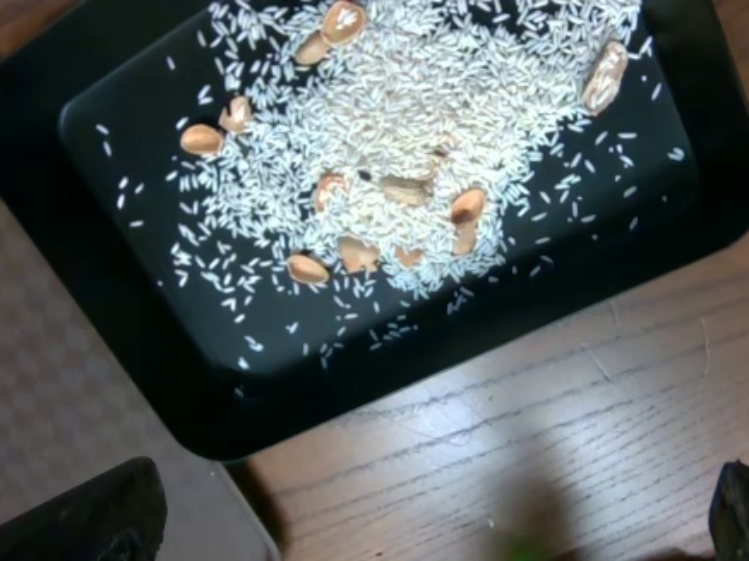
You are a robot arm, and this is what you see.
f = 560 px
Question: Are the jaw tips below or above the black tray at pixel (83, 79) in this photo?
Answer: Below.

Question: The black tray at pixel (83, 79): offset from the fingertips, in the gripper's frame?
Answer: Left 15.2 centimeters, up 6.1 centimeters and forward 18.6 centimeters.

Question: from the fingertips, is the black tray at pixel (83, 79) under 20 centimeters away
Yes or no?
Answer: No.

